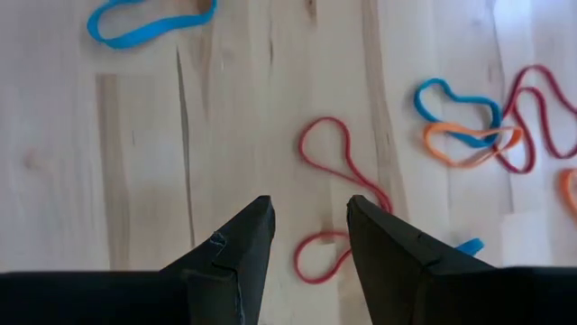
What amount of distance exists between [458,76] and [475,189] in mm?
83

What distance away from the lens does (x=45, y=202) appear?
0.15m

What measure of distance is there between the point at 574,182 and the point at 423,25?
0.577ft

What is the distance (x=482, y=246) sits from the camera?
0.20 metres

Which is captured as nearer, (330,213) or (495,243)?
(330,213)

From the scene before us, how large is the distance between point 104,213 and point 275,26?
0.483ft

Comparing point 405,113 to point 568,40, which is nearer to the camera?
point 405,113

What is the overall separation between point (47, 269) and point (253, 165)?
0.12 m

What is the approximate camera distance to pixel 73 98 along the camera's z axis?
0.514 ft

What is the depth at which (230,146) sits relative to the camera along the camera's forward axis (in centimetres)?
17.4

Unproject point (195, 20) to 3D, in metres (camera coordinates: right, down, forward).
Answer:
(-0.053, -0.081, 0.170)

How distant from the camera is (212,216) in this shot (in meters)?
0.17

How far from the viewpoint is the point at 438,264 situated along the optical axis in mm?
60

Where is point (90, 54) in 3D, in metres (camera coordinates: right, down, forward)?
(-0.107, -0.058, 0.159)

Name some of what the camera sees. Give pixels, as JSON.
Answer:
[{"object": "red rubber band", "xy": [369, 183]}]

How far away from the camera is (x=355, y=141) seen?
19.2cm

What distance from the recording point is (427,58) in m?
0.20

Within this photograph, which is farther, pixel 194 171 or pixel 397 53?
pixel 397 53
